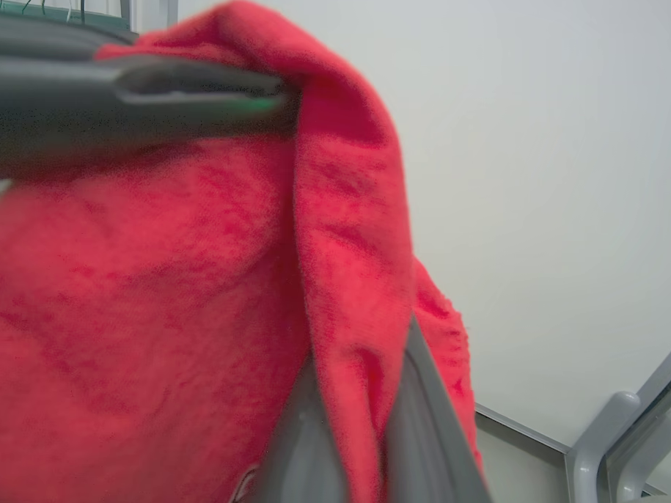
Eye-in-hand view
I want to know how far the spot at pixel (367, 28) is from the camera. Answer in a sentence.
The spot at pixel (367, 28) lies at roughly 0.523 meters from the camera.
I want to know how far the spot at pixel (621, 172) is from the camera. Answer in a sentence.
The spot at pixel (621, 172) lies at roughly 0.430 meters from the camera.
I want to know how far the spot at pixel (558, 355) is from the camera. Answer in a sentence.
The spot at pixel (558, 355) lies at roughly 0.558 meters from the camera.
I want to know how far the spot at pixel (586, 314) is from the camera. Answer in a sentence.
The spot at pixel (586, 314) lies at roughly 0.513 meters from the camera.
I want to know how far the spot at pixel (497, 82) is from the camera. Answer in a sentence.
The spot at pixel (497, 82) lies at roughly 0.466 meters from the camera.
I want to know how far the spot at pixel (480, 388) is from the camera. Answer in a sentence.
The spot at pixel (480, 388) lies at roughly 0.648 meters from the camera.
